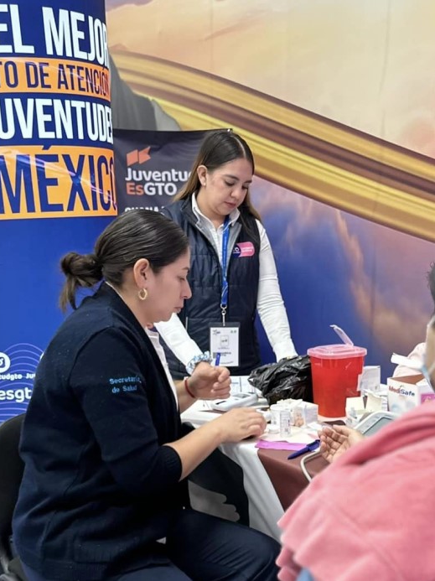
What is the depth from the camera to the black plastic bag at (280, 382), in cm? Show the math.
Edge pixels: (248, 379), (311, 379)
Actual span across the view ≈ 20.8 cm
Span in pixels = 311 - 248 = 63 px
Focal length ≈ 600 px
Distance from the camera = focal length × actual span / span in pixels = 600 × 20.8 / 63 = 198.1 cm
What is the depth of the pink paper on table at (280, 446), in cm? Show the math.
Edge pixels: (256, 443), (304, 447)
Actual span across the view ≈ 12.9 cm
Span in pixels = √((304 - 256)² + (447 - 443)²) = 48 px
Distance from the camera = focal length × actual span / span in pixels = 600 × 12.9 / 48 = 161.2 cm
